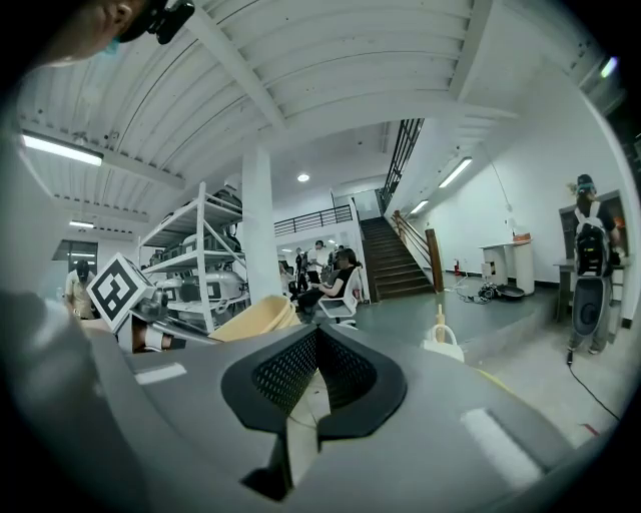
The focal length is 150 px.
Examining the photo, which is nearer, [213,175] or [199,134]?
[199,134]

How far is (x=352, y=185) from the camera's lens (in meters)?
7.723

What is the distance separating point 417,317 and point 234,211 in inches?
102.61

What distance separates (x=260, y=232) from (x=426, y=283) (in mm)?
3267

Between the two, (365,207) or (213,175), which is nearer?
(213,175)

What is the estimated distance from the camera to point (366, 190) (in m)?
7.580

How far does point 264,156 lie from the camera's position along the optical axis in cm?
156.4

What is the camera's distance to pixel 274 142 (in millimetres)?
1457

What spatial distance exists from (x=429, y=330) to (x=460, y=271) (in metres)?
3.125

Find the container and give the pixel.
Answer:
[255,320]

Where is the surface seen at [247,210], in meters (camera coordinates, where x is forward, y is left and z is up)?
(1.407, 0.740, 0.417)

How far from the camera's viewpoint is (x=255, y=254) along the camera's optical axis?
136.5 cm

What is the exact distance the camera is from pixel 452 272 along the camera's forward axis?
364.6 cm

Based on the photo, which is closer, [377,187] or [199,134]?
[199,134]

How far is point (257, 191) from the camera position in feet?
4.647

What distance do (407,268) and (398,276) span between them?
14.65 inches

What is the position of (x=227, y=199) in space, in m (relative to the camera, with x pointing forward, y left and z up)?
(1.348, 0.948, 0.532)

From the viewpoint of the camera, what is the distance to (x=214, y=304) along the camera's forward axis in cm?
101.9
